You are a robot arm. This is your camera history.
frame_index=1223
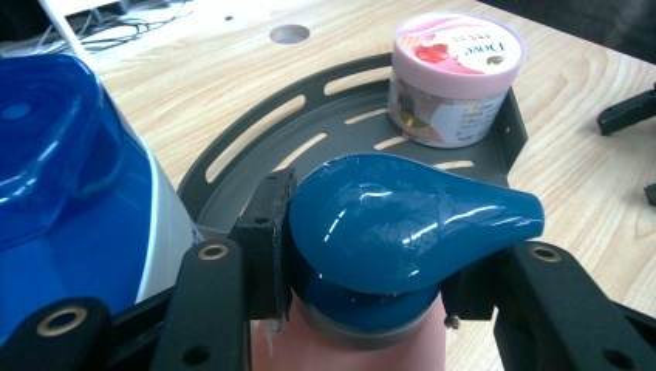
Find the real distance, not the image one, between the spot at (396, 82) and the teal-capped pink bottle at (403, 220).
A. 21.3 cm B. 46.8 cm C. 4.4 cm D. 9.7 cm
A
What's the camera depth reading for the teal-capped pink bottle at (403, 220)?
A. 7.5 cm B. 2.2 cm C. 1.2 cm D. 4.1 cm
A
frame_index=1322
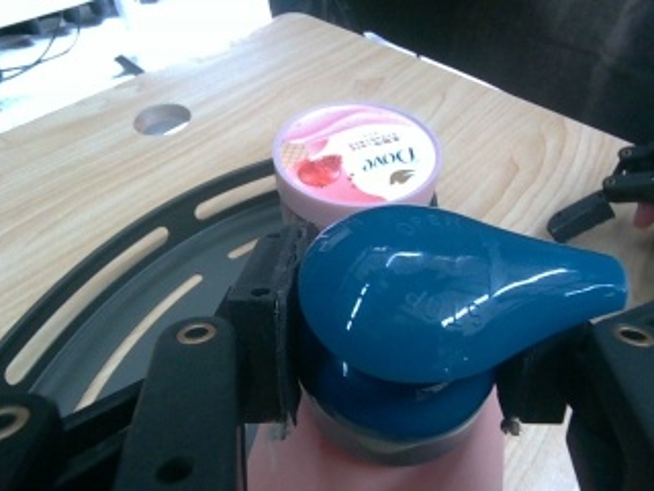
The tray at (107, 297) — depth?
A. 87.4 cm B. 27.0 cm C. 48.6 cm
B
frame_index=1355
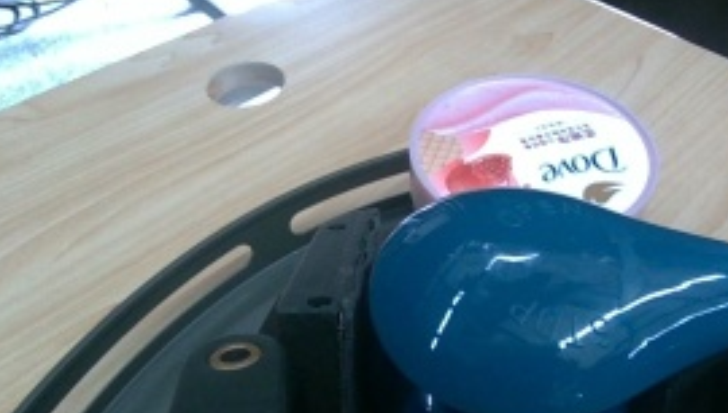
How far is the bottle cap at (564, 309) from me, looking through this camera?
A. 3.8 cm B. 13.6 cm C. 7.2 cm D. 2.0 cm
C
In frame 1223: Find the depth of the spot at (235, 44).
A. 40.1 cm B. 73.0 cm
A
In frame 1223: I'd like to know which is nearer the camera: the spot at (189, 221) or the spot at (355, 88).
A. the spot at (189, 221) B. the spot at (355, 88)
A
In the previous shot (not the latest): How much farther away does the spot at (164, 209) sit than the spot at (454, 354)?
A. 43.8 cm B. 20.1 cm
B
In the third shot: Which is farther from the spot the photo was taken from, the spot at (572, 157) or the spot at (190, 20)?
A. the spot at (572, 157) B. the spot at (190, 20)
B
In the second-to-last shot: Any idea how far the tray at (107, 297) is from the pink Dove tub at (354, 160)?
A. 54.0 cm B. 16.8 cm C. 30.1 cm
B
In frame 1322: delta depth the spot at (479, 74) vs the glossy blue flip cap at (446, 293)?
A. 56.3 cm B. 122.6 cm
B
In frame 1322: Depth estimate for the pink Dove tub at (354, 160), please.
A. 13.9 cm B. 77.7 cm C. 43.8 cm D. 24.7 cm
D
